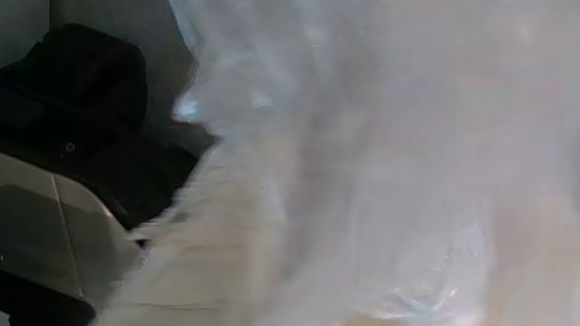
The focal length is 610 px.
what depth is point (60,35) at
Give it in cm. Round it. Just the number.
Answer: 57
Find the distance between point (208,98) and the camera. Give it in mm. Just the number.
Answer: 636
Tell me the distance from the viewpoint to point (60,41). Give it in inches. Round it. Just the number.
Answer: 22
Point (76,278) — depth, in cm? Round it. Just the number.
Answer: 44
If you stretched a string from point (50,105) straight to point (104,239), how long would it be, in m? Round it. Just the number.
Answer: 0.11
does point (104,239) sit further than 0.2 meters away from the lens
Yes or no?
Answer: Yes
